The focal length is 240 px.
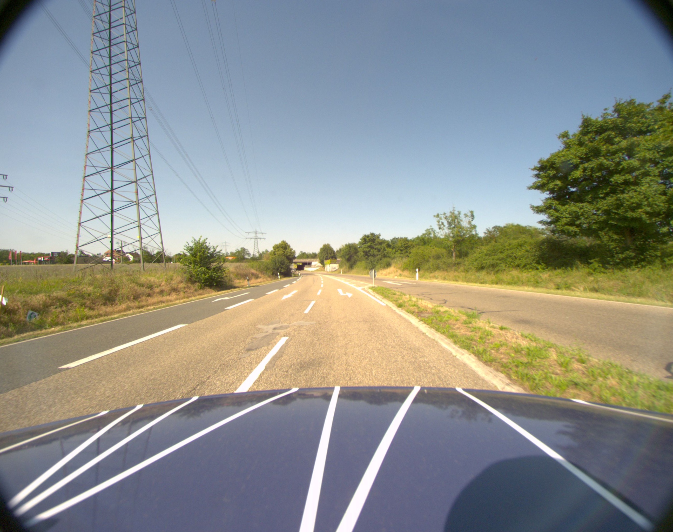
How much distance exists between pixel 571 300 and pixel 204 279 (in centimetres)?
2288

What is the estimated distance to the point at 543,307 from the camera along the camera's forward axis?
8.66 m

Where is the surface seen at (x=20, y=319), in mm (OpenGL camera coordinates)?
(-11241, -1796, -8381)

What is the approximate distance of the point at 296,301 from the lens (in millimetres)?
12449

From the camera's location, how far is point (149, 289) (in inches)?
602

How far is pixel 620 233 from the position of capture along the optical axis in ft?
35.9

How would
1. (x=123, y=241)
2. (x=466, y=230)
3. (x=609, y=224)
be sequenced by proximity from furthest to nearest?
(x=123, y=241), (x=466, y=230), (x=609, y=224)

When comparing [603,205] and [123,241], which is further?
[123,241]

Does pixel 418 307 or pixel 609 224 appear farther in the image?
pixel 609 224

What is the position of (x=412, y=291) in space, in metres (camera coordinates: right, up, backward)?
(4.83, -1.47, -15.28)

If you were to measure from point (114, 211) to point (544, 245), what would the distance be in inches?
1645

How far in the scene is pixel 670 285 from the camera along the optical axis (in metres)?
9.39

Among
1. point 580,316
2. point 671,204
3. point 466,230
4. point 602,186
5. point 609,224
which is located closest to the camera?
point 580,316

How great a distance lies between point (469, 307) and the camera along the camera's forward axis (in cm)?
914

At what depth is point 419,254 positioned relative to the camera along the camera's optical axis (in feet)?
105

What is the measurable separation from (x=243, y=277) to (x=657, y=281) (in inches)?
1321

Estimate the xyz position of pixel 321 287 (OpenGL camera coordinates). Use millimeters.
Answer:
(-1378, -1633, -19951)

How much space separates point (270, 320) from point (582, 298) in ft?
45.6

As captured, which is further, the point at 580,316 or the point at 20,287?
the point at 20,287

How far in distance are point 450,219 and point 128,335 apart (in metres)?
25.1

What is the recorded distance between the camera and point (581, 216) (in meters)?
11.8

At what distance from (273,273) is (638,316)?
41.7 m

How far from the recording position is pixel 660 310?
757 cm
